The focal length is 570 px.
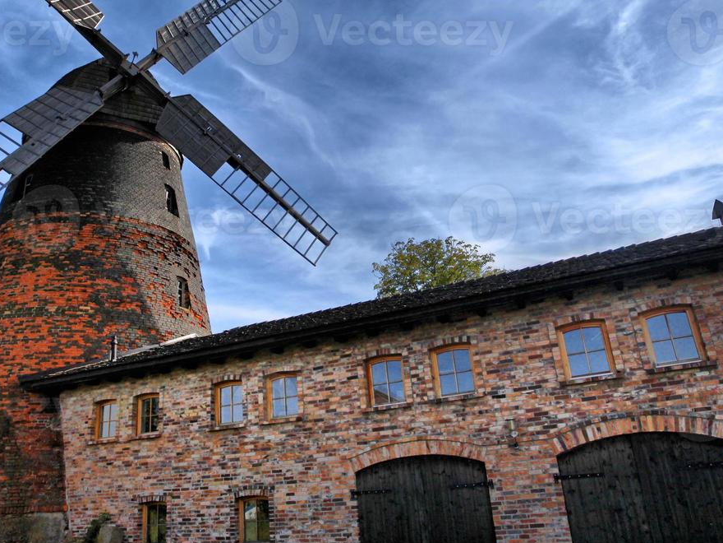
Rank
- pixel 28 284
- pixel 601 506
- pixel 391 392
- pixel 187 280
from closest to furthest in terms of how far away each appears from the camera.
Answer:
pixel 601 506 → pixel 391 392 → pixel 28 284 → pixel 187 280

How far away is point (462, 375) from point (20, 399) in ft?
36.5

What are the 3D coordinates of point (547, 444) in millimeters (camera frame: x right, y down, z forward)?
(3064, 2870, 9933)

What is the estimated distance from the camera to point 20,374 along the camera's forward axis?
14.3 m

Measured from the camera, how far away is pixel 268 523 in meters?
11.7

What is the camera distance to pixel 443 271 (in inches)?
1016

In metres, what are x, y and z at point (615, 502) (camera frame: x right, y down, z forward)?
(3.96, 3.61, 9.49)

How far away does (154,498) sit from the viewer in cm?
1275

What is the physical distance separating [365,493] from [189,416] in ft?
14.8

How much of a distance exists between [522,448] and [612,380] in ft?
6.10

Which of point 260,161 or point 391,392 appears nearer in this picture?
point 391,392

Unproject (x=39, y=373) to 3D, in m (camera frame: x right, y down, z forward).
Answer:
(-8.36, 2.65, 14.36)

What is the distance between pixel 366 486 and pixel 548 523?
3.18m

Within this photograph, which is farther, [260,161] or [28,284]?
[260,161]

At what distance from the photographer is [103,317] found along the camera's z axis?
15.4m

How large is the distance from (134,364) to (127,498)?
308cm

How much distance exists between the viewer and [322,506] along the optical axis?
11.2m

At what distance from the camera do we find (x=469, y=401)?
10584 mm

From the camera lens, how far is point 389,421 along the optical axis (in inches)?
436

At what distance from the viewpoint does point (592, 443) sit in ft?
32.1

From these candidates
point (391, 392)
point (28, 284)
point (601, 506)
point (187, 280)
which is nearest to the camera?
point (601, 506)

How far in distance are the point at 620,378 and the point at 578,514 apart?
2.28m

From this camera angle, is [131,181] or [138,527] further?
[131,181]
